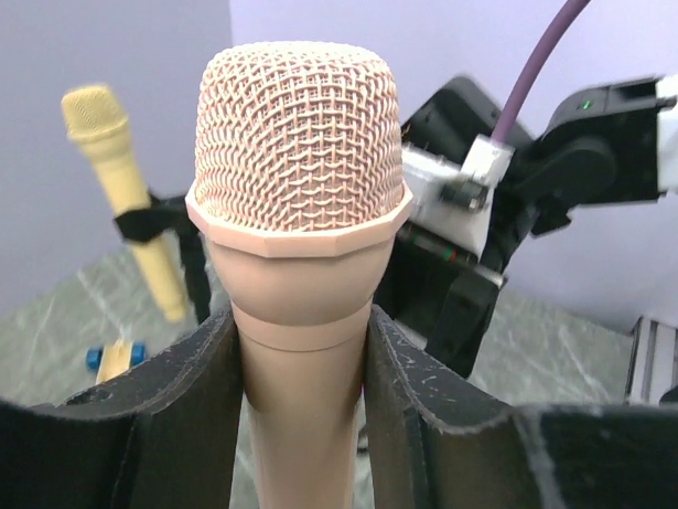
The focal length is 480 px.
**Question:** what is distance of the surface at (302, 72) to the camera
(in m)
**Answer:** Approximately 0.087m.

**Question:** Please tell me the depth of the peach-pink microphone @ (300, 177) as seen from the camera. (in m)
**Answer:** Somewhere near 0.091m.

**Question:** Between the surface at (272, 25) and the surface at (391, 330), what's closest to the camera?
**Answer:** I'd say the surface at (391, 330).

**Question:** The peach-pink microphone @ (300, 177) from the surface at (391, 330), distance in m?
**Answer:** Somewhere around 0.047m.

**Question:** Find the distance between the surface at (114, 32) and the surface at (85, 73). (in m)
**Answer:** Somewhere around 0.066m.

**Question:** How far apart, point to point, are the surface at (341, 484) and the surface at (272, 25) in m?
**Answer:** 0.734m

